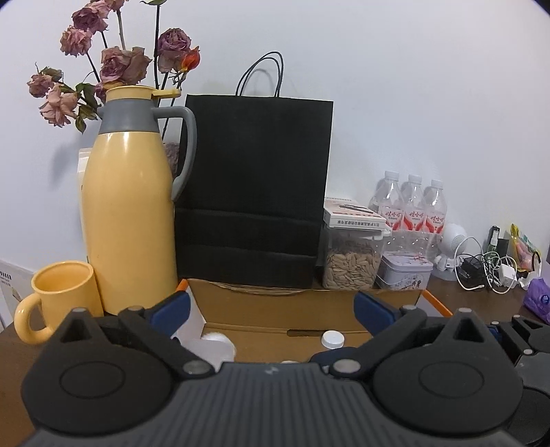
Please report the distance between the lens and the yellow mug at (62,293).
8.3 inches.
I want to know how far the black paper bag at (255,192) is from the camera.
16.4 inches.
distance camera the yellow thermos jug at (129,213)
10.9 inches.
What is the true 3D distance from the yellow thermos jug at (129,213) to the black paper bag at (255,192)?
8.1 inches.
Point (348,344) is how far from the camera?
11.9 inches.
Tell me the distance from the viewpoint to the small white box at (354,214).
15.4 inches.
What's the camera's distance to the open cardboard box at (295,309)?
12.3 inches.
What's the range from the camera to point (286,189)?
16.2 inches.
